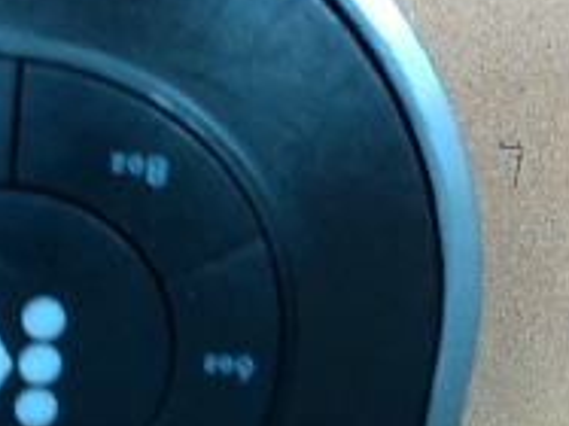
the point at 159,254 z distance from camera	4.1 inches
point-to-point distance the point at 220,120–the point at 278,266	0.7 inches
depth reading for the point at 25,363	4.0 inches
the point at 278,266 depth	4.3 inches
